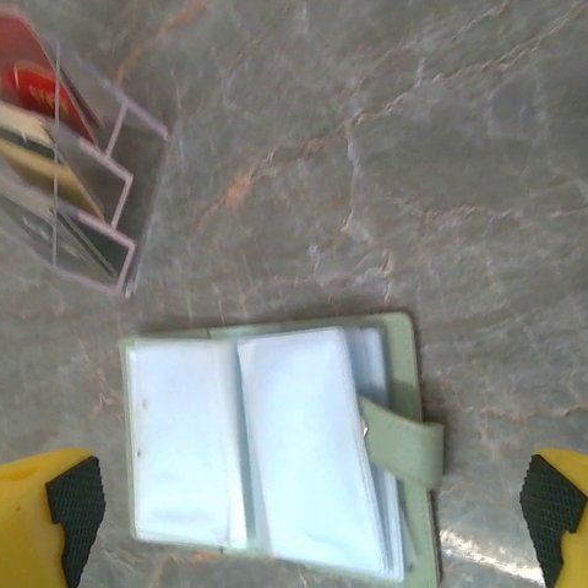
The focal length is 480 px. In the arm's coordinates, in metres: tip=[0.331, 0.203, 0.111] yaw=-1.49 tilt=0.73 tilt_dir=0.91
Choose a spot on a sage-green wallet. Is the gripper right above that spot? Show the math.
Sage-green wallet: pixel (282, 447)
Where the gripper would land: (455, 392)
Error right in the image ≈ -0.066 m
Error up in the image ≈ -0.027 m
Image right, in the arm's axes = (cos(yaw), sin(yaw)) = (cos(-1.49), sin(-1.49)) = (0.081, -0.997)
Image up, in the arm's axes = (-sin(yaw), cos(yaw)) = (0.997, 0.081)
Move = error right · image right + error up · image up = -0.066 · (0.081, -0.997) + (-0.027) · (0.997, 0.081) = (-0.032, 0.064) m
Target = tip + move = (0.331, 0.203) + (-0.032, 0.064) = (0.299, 0.267) m
Distance to move = √((-0.032)² + 0.064²) = 0.072 m
Lined up (within 0.02 m)? 0.072 ≥ 0.02, so no
